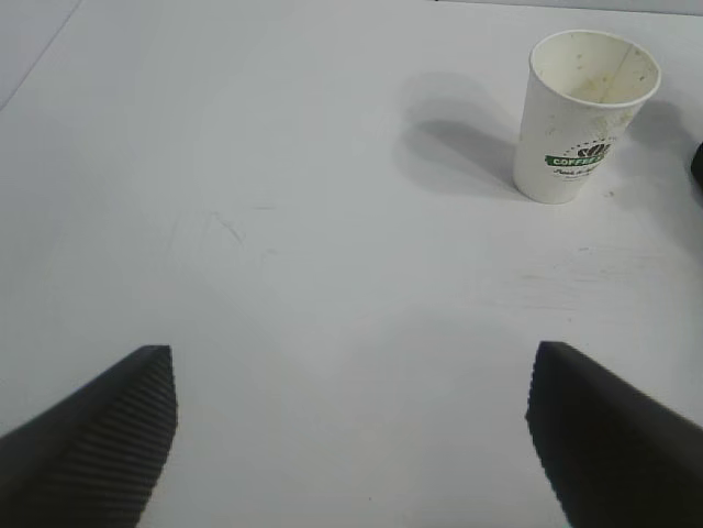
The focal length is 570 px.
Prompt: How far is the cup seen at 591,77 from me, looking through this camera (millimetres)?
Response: 449

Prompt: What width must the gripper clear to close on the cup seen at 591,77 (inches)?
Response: 3.0

